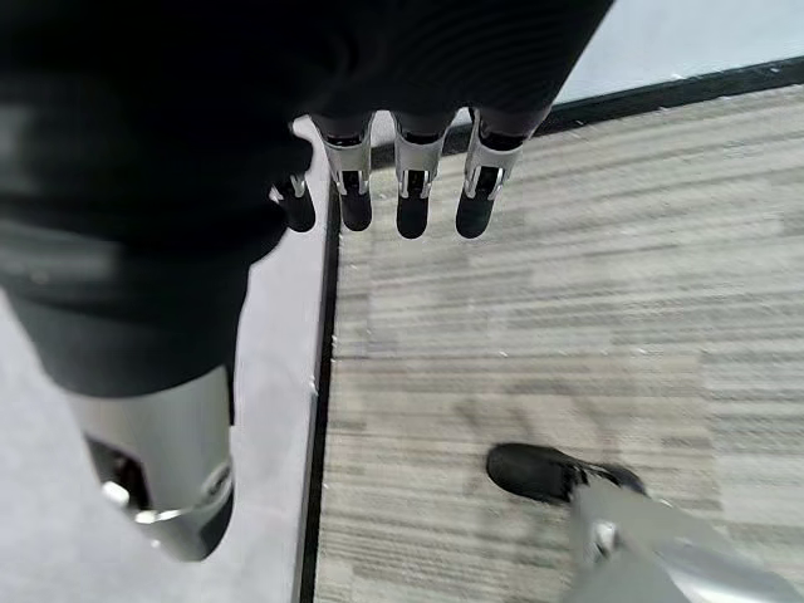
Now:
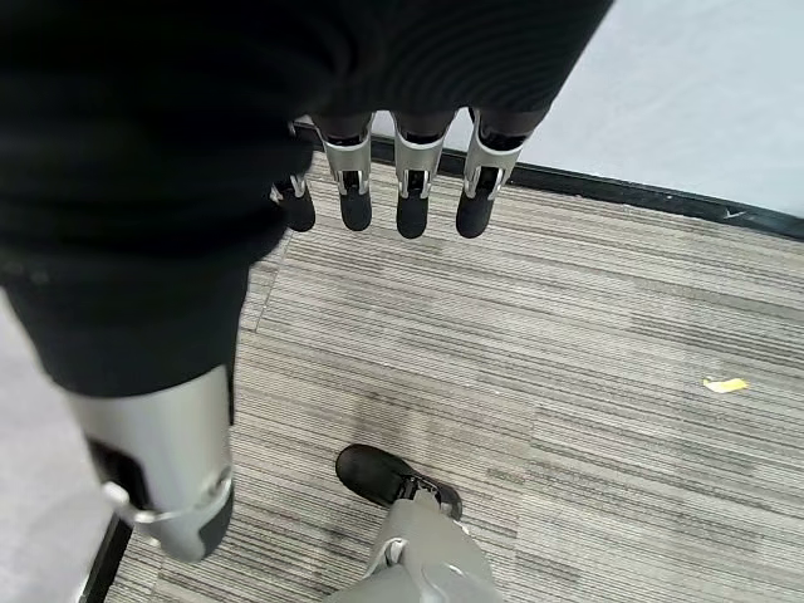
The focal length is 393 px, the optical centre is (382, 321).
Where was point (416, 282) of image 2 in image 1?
[507, 261]
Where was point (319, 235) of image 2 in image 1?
[396, 248]
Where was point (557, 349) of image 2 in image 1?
[699, 283]
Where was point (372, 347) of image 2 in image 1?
[483, 341]
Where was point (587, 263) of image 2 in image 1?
[700, 176]
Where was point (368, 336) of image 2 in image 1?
[475, 330]
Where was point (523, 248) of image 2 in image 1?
[617, 186]
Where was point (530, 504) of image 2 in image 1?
[727, 466]
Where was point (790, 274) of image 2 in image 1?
out of view
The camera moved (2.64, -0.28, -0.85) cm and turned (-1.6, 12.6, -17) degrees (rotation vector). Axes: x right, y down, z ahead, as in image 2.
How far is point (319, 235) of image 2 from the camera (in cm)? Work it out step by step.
Match in image 1: (396, 248)
Lens distortion: small
Corrected for the turn = (396, 248) rotated by (1.6, -12.6, 17) degrees = (333, 230)
Disparity in x = 333 - 319 = 14 px
Pixels from centre = 333 - 382 = -49 px
Depth = (focal length * move right - pixels from centre * move ahead) / disparity = (393 * 2.64 - (-49) * (-0.85)) / 14 = (1037.52 - 41.65) / 14 = 995.87 / 14 = 71.1 cm
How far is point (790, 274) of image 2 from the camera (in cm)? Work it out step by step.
Match in image 1: out of view, so can't triangulate
Depth ~ 62.5 cm
